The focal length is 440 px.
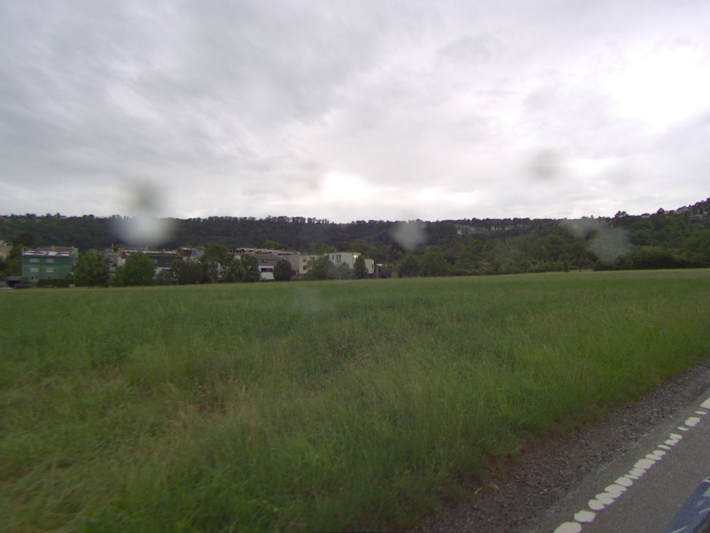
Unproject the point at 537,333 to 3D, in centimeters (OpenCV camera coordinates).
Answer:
(301, 106, 722)

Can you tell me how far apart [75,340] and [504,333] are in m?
6.40

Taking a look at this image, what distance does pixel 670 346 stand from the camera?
6749 mm

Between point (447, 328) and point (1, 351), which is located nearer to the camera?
point (1, 351)

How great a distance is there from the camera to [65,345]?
5766 millimetres

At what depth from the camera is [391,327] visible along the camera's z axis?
776 centimetres

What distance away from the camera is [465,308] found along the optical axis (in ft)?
31.5

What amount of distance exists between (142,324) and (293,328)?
2.50m

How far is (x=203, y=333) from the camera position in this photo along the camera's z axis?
7.05m

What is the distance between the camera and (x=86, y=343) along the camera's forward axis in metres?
5.80

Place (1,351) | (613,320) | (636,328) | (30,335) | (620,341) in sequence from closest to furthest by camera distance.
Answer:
(1,351) → (30,335) → (620,341) → (636,328) → (613,320)

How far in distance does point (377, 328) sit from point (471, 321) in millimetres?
1665

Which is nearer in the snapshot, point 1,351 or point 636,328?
point 1,351

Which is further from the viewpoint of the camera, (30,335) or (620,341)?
(620,341)

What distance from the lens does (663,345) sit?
673 centimetres

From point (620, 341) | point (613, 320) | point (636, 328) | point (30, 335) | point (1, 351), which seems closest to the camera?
point (1, 351)

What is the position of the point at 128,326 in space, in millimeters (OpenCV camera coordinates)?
(-3610, 915, 7117)

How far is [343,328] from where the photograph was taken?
722 cm

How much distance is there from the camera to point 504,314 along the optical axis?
331 inches

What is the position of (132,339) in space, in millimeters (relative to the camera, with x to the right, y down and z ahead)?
(-3162, 997, 6336)

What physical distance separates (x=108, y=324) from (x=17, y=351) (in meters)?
2.04

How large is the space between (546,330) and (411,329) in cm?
231

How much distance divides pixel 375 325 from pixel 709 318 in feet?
23.4
